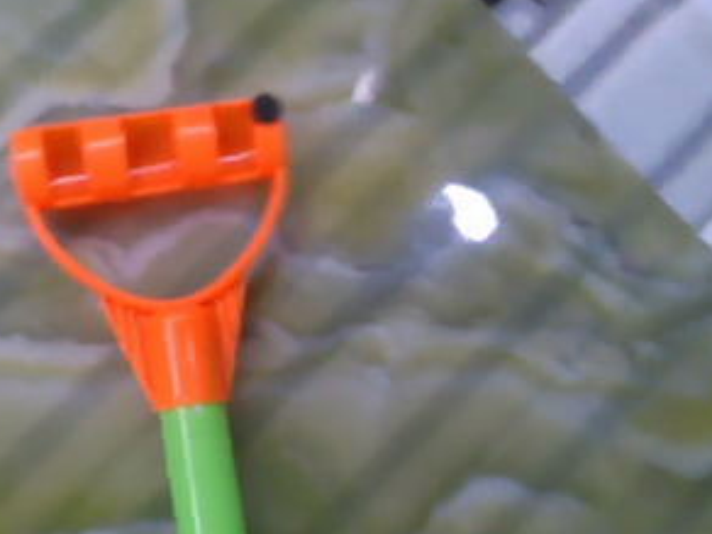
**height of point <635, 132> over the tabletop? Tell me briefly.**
Measured up from the tabletop, point <635, 132> is at 0.0 cm.

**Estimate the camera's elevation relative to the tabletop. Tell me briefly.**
The camera is 33.0 cm above the tabletop.

